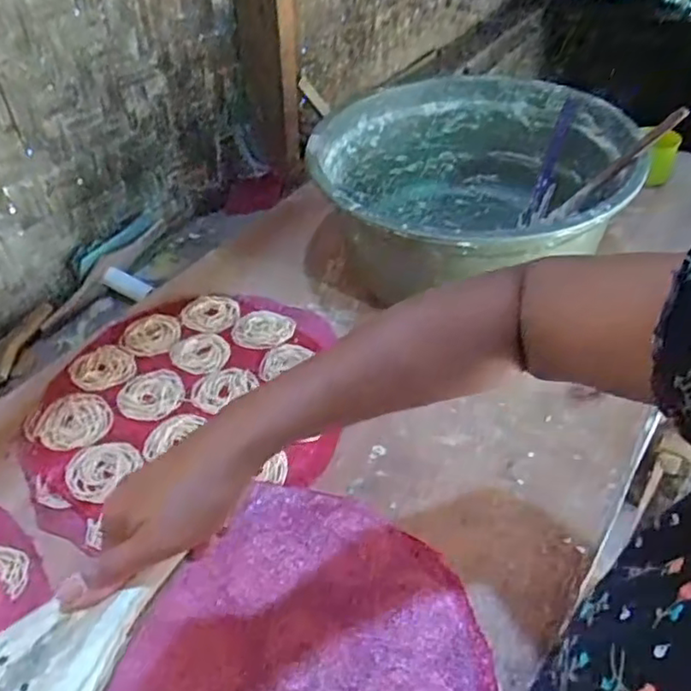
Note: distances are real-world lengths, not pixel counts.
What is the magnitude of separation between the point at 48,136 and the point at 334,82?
59.8 cm

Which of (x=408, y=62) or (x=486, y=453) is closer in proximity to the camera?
(x=486, y=453)

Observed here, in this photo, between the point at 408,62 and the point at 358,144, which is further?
the point at 408,62

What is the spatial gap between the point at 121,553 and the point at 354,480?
32.6 cm

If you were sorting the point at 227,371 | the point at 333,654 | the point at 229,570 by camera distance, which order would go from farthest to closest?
the point at 227,371
the point at 229,570
the point at 333,654

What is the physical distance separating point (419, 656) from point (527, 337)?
0.28 meters

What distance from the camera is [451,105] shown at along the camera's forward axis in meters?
0.94

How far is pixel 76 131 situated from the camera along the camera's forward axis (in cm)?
94.4

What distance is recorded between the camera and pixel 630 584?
34.2cm

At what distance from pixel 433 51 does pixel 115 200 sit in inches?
38.29

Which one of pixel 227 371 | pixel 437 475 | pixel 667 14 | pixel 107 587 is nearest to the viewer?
pixel 107 587

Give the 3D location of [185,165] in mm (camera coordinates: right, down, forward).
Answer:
(-276, -310, 1114)

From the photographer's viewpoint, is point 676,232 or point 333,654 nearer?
point 333,654

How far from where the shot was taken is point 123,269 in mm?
1028

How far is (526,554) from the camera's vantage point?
582 mm

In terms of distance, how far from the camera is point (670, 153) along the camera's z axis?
976mm

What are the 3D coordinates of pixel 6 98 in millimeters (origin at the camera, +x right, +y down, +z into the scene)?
(-440, -320, 841)

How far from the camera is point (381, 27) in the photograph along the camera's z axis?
134.1 centimetres

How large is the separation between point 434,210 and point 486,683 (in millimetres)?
684

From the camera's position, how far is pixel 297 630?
0.53 metres

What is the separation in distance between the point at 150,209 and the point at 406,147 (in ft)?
1.46

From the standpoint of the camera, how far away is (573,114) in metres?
0.87

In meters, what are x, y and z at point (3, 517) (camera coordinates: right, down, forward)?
(-0.331, 0.167, 0.628)
